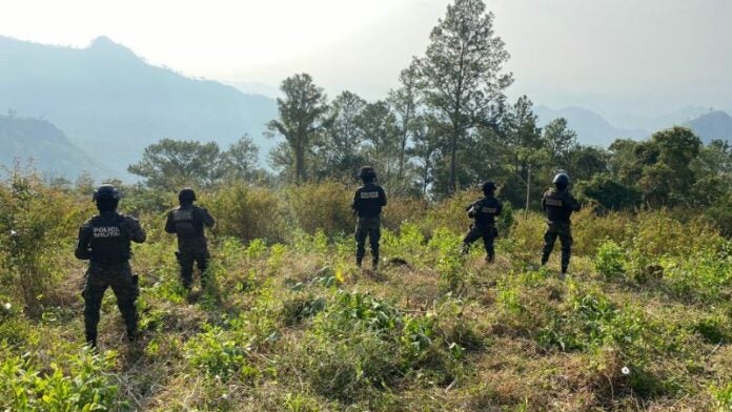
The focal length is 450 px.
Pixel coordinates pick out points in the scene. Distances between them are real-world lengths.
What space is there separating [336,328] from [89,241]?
2934 mm

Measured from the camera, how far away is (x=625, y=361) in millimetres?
4145

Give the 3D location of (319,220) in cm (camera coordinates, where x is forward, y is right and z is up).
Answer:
(1273, -131, -40)

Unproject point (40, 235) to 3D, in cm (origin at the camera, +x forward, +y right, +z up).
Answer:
(605, -434, -40)

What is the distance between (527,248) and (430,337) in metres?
6.39

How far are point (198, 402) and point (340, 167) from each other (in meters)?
35.4

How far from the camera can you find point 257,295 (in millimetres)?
6508

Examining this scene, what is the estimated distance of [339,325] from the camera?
15.4 ft

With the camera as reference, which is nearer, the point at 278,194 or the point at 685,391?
the point at 685,391

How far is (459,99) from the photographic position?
91.2ft

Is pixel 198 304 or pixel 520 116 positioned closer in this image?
pixel 198 304

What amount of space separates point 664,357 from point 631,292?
2504mm

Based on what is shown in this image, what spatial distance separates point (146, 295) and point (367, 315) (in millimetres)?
3342

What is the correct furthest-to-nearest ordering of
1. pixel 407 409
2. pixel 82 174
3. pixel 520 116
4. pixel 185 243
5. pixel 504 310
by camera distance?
pixel 520 116
pixel 82 174
pixel 185 243
pixel 504 310
pixel 407 409

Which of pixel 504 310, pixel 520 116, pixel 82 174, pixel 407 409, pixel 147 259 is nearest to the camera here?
pixel 407 409

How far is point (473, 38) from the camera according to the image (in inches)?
1041

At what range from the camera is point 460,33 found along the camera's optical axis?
2644 centimetres

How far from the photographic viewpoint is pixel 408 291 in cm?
649

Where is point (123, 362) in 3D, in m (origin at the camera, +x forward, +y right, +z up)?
(4.79, -2.56, -1.65)

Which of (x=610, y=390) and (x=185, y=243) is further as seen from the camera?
(x=185, y=243)

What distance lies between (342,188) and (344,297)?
777 cm

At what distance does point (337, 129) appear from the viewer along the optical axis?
4400 cm

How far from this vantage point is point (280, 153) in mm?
46000
